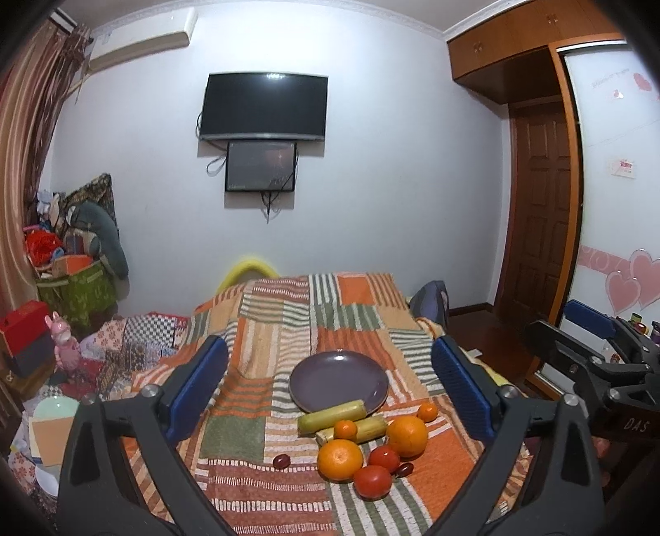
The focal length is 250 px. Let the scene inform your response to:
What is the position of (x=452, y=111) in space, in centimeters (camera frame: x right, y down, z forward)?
(96.1, -122.2, 155.6)

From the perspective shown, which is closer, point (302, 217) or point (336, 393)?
point (336, 393)

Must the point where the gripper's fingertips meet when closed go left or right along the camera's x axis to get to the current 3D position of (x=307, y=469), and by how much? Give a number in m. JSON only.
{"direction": "left", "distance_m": 0.033}

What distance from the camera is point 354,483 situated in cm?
22.8

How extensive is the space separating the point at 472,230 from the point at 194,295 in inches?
84.82

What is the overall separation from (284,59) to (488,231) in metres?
2.109

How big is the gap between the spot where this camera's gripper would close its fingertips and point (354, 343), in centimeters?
51.8

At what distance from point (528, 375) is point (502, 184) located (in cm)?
167.0

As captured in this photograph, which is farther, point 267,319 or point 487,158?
point 487,158

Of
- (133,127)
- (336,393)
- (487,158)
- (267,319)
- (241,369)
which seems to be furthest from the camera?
(487,158)

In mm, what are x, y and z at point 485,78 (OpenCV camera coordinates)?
(1200, -1457, 1278)

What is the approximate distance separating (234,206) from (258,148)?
0.363 m

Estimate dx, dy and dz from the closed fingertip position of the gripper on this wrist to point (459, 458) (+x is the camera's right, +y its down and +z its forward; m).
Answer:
(0.196, 0.258, 0.134)

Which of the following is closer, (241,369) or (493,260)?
(241,369)

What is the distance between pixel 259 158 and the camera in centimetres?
126.8

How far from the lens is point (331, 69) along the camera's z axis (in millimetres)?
1278

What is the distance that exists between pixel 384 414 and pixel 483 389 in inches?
14.93

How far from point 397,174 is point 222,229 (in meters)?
1.168

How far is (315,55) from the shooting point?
4.019 feet

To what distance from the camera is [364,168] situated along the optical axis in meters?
1.516

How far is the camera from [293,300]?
2.460 ft

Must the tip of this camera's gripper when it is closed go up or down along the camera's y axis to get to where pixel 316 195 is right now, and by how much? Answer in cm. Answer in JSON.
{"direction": "up", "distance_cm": 46.1}

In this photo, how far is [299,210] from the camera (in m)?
1.483

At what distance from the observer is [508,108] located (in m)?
1.579

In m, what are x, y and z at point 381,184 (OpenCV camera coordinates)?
(0.329, -0.534, 1.571)

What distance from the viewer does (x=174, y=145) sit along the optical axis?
1.172 m

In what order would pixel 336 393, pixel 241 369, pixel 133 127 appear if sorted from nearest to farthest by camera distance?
pixel 336 393 < pixel 241 369 < pixel 133 127
